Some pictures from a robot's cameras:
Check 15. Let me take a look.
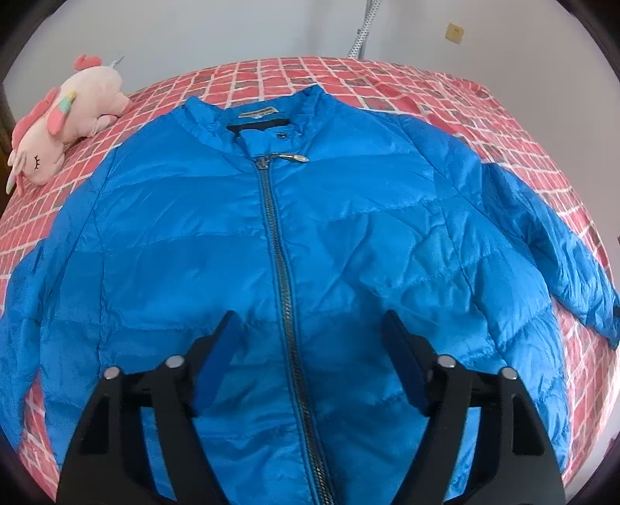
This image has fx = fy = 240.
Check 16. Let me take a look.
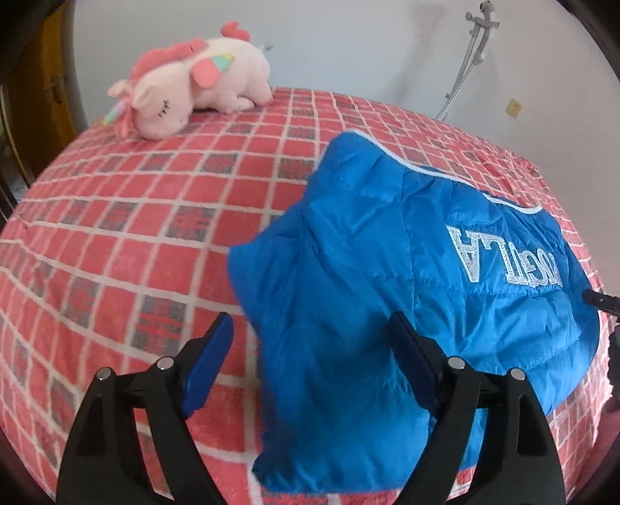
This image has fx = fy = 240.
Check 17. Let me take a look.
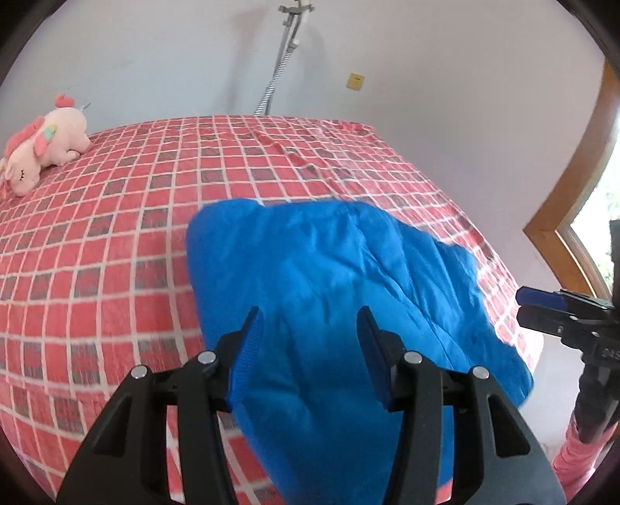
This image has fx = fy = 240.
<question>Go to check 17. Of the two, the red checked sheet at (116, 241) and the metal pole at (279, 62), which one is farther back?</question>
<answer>The metal pole</answer>
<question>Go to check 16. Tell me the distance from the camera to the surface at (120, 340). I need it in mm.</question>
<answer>125 millimetres</answer>
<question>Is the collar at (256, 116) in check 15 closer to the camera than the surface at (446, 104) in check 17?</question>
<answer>Yes</answer>
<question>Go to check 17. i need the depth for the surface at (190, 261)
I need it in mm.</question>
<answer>206 millimetres</answer>
